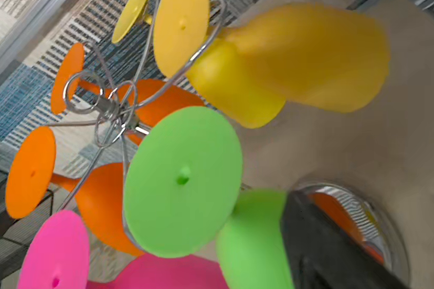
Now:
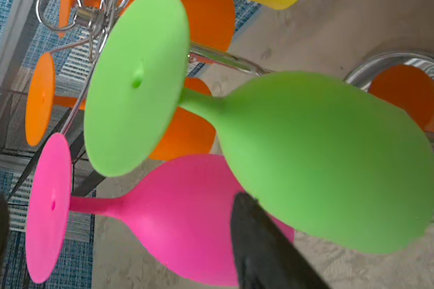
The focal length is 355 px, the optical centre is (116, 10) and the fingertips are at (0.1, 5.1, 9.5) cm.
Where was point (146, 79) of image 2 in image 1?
[194, 179]
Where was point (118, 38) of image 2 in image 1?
[162, 137]
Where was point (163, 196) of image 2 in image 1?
out of view
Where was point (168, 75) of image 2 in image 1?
[219, 183]
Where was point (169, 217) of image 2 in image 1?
out of view
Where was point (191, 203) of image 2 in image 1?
out of view
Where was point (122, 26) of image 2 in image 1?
[166, 128]
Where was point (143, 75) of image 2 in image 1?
[190, 174]
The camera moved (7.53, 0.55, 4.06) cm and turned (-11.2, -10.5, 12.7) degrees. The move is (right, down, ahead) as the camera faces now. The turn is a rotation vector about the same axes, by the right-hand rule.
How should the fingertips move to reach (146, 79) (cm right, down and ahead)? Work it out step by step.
Match in image 1: (194, 179)
Lens distortion: small
Without the rotation = (194, 179) rotated by (11.2, 10.5, -12.7) degrees = (286, 81)
Shift in x = 286 - 146 = 140 px
Pixels from centre = 286 - 116 = 170 px
Depth = (focal length × move right - pixels from centre × move ahead) / shift = (355 × 7.53 - 170 × 4.06) / 140 = (2673.15 - 690.2) / 140 = 1982.95 / 140 = 14.2 cm
Right of the camera = (x - centre x) × depth / focal length = (146 - 116) × 14.2 / 355 = 1.2 cm
Down from the camera = (y - centre y) × depth / focal length = (79 - 10) × 14.2 / 355 = 2.8 cm
Offset = (right, down, depth) - fingertips = (1.2, 2.8, 14.2) - (0.1, 5.1, 9.5) = (1.1, -2.3, 4.7) cm
Would closing now pinch that exact spot? no
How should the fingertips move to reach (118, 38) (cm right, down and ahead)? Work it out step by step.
Match in image 1: (162, 137)
Lens distortion: small
Without the rotation = (162, 137) rotated by (11.2, 10.5, -12.7) degrees = (246, 47)
Shift in x = 246 - 118 = 128 px
Pixels from centre = 246 - 116 = 130 px
Depth = (focal length × move right - pixels from centre × move ahead) / shift = (355 × 7.53 - 130 × 4.06) / 128 = (2673.15 - 527.8) / 128 = 2145.35 / 128 = 16.8 cm
Right of the camera = (x - centre x) × depth / focal length = (118 - 116) × 16.8 / 355 = 0.1 cm
Down from the camera = (y - centre y) × depth / focal length = (38 - 10) × 16.8 / 355 = 1.3 cm
Offset = (right, down, depth) - fingertips = (0.1, 1.3, 16.8) - (0.1, 5.1, 9.5) = (0.0, -3.8, 7.3) cm
Would closing now pinch that exact spot? no
